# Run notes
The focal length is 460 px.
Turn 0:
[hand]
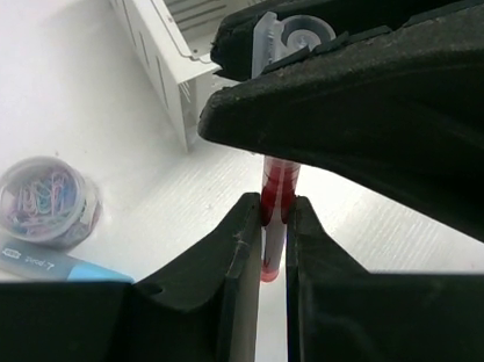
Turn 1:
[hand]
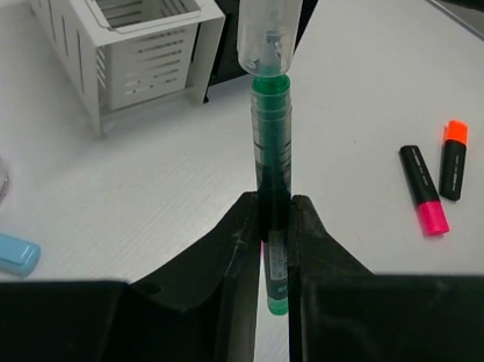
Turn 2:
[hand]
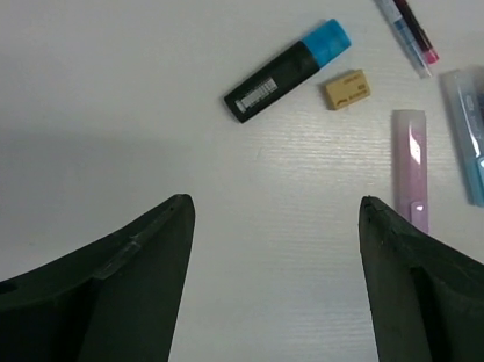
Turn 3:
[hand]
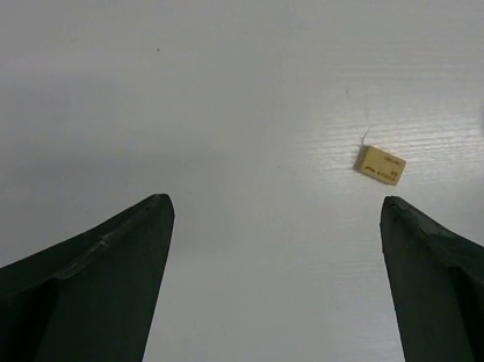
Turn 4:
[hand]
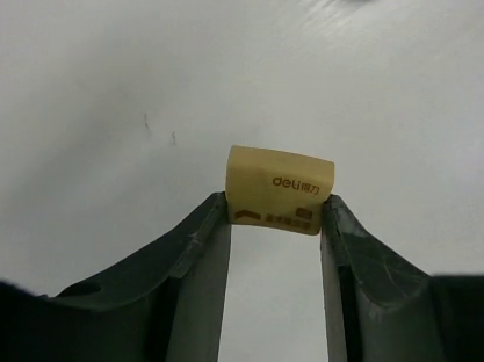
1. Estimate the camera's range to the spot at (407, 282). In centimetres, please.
7.7 centimeters
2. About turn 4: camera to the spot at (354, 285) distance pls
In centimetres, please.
7.6 centimeters
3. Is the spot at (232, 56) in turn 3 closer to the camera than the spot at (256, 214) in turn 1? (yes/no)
No
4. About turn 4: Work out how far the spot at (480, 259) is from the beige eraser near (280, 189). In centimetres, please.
19.4 centimeters
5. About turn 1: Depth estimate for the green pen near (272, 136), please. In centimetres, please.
11.4 centimeters
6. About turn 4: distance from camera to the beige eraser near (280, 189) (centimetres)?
13.6 centimeters
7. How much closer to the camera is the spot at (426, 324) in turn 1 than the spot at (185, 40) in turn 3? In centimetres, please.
31.4 centimeters
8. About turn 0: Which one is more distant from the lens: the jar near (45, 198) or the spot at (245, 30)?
The jar near (45, 198)
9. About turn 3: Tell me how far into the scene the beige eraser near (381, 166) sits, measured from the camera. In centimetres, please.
34.3 centimeters
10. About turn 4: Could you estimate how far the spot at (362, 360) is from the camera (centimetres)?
6.8 centimeters
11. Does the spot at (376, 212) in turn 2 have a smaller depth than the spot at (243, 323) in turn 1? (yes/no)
No
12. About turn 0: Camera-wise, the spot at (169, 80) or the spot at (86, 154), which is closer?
The spot at (169, 80)
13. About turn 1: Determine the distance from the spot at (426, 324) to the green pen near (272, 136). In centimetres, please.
8.5 centimeters
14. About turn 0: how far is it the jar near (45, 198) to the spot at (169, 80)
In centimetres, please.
12.8 centimeters
